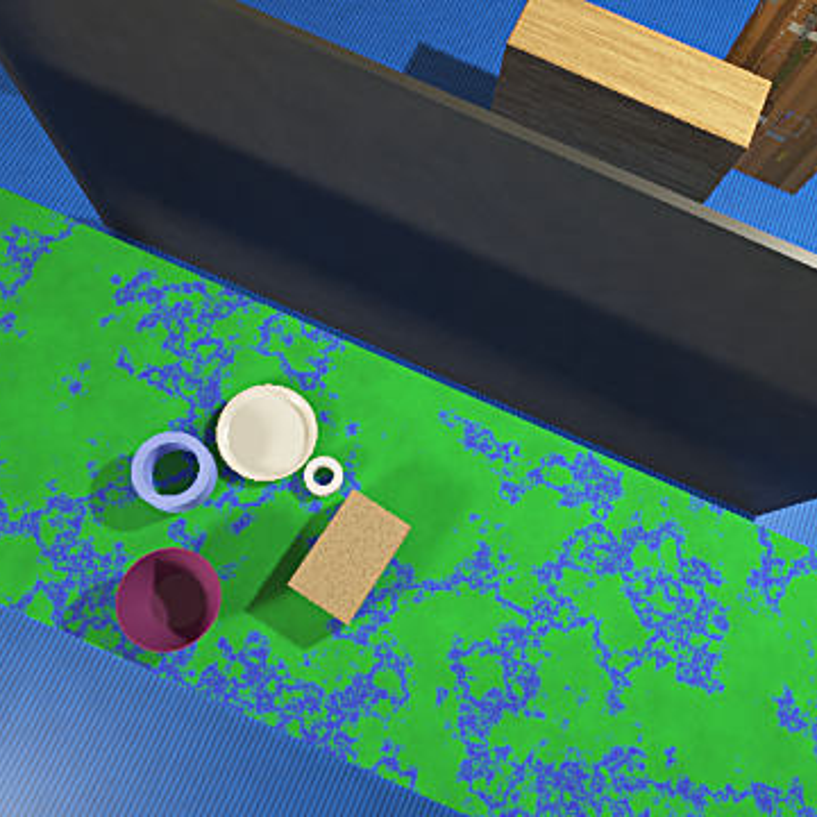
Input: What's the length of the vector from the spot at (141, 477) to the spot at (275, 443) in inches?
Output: 7 inches
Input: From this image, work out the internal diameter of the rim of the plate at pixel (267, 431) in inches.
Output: 5 inches
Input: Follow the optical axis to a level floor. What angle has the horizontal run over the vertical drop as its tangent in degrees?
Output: 16°
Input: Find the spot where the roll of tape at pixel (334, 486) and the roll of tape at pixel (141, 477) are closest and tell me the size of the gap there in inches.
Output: 5 inches
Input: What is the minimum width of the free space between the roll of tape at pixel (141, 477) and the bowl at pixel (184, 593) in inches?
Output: 2 inches
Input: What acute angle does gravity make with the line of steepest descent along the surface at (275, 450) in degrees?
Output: 90°
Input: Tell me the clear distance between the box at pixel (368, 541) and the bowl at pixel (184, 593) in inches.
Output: 3 inches
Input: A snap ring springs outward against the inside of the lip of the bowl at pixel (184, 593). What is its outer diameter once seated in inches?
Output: 5 inches
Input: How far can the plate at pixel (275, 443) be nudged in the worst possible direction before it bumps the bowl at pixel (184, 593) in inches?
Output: 5 inches
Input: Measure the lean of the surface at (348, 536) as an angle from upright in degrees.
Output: 90°
